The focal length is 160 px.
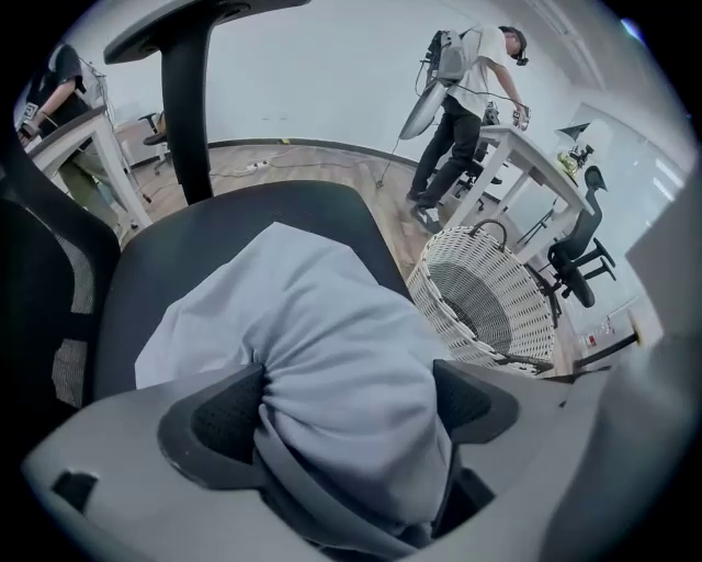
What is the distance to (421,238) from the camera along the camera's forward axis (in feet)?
3.27

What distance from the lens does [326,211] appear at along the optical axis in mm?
196

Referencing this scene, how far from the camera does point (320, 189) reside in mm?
208

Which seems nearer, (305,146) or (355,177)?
(355,177)

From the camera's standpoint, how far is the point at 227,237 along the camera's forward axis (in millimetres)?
160

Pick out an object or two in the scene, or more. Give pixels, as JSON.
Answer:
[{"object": "person", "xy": [466, 99]}, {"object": "garment", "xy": [319, 328]}]

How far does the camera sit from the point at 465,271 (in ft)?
1.65

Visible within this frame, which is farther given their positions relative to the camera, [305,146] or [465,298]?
[305,146]

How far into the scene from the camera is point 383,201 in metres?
1.16

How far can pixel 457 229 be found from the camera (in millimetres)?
385

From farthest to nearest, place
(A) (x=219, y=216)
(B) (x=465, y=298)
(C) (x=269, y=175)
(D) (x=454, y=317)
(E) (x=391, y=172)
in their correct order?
1. (E) (x=391, y=172)
2. (C) (x=269, y=175)
3. (B) (x=465, y=298)
4. (D) (x=454, y=317)
5. (A) (x=219, y=216)

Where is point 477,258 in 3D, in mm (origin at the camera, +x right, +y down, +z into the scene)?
(402, -78, 451)

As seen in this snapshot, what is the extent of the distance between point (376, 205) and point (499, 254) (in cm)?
88.2

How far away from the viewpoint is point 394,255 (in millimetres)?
855

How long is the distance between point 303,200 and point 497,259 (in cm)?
55.7

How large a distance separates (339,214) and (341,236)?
0.119ft

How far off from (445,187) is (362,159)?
1184mm

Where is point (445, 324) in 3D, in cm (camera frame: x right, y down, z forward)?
(15.7, 6.9, 25.0)
